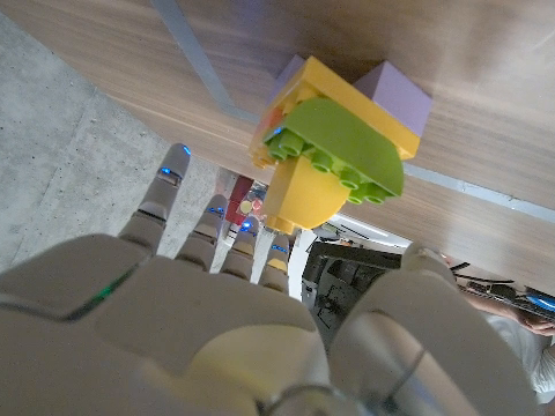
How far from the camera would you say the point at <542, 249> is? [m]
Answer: 0.235 metres
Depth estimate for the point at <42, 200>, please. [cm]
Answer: 32.5 centimetres
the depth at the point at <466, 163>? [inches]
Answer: 6.4 inches
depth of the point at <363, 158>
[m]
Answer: 0.111 metres
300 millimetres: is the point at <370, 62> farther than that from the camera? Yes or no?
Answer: No
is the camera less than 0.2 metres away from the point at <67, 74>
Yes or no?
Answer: No
